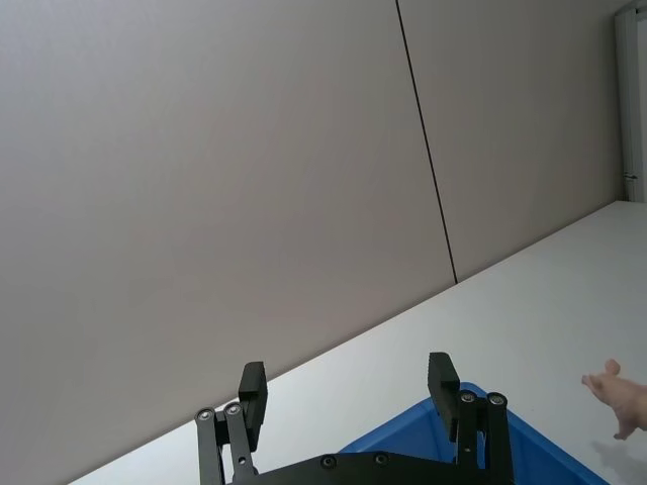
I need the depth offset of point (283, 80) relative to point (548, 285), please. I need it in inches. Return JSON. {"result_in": -3.4}
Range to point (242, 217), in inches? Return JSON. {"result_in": 20.6}
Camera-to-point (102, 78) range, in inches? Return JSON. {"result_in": 17.2}
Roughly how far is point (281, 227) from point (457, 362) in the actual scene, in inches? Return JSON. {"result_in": 11.3}
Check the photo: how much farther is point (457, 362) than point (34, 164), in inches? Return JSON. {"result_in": 3.0}
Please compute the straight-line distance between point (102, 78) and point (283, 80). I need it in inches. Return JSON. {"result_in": 8.2}
